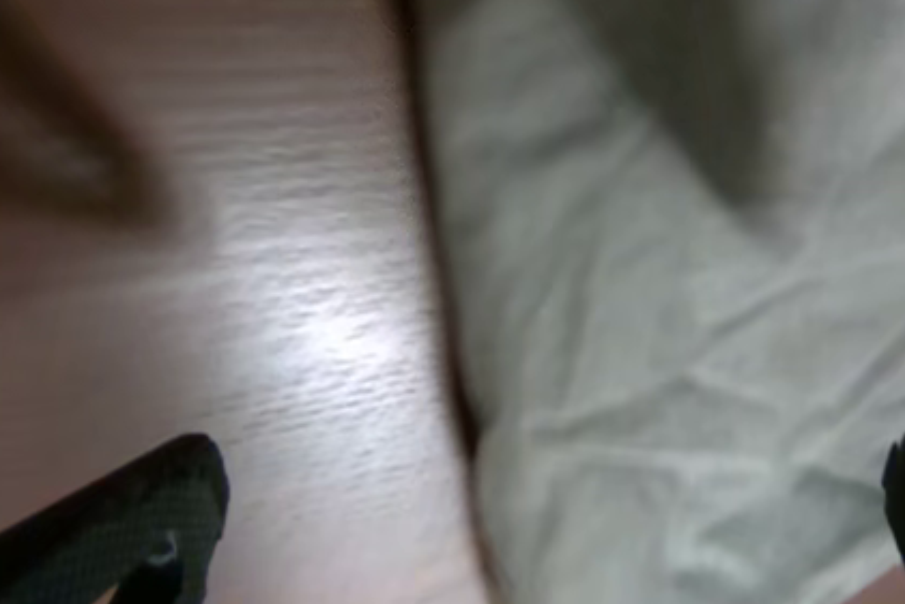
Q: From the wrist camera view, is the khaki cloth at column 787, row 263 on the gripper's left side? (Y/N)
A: N.
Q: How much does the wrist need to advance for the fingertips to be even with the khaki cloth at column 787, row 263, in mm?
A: 89 millimeters.
